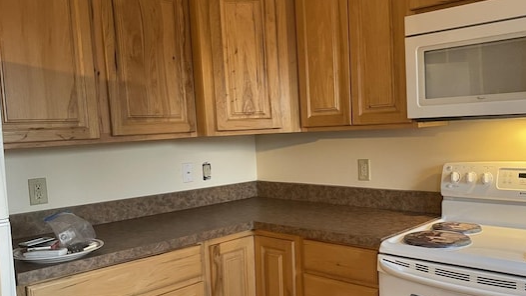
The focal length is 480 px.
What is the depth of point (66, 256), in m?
1.70
